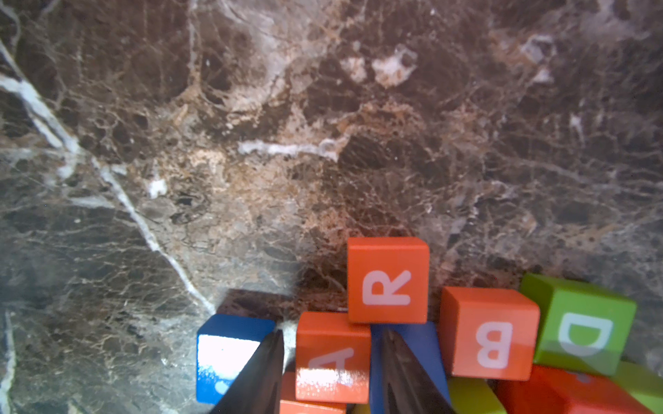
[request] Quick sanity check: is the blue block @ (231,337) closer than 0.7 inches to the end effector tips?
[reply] no
